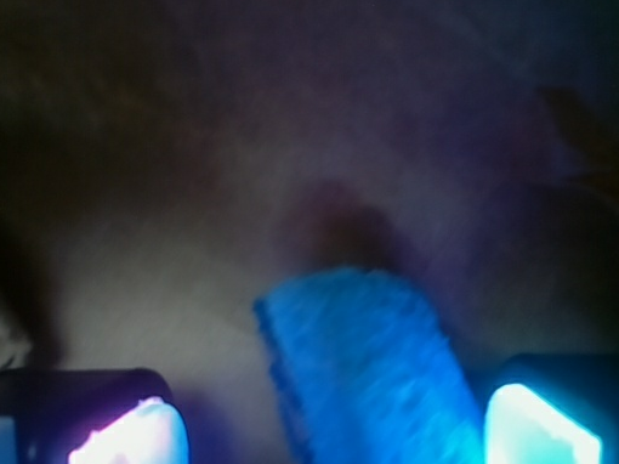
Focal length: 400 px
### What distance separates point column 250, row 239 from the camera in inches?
Roughly 3.2 in.

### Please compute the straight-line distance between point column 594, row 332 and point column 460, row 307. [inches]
Roughly 1.0 in.

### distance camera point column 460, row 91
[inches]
Roughly 3.1 in.

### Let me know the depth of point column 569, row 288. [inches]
Roughly 2.9 in.

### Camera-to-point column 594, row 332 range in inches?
Roughly 2.8 in.

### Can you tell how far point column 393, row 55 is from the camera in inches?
Roughly 3.1 in.

